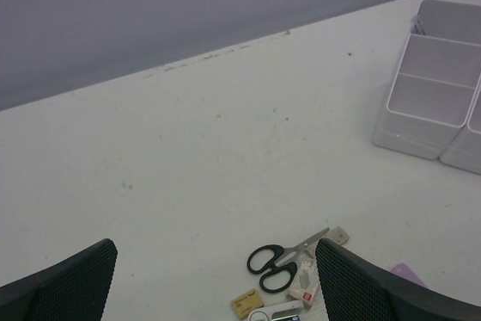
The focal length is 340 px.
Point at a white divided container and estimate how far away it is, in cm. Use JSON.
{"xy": [432, 95], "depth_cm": 43.6}
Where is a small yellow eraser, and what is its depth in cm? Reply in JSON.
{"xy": [248, 302], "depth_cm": 38.0}
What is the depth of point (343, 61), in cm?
57.9
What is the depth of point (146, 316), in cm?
39.2
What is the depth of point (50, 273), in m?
0.104
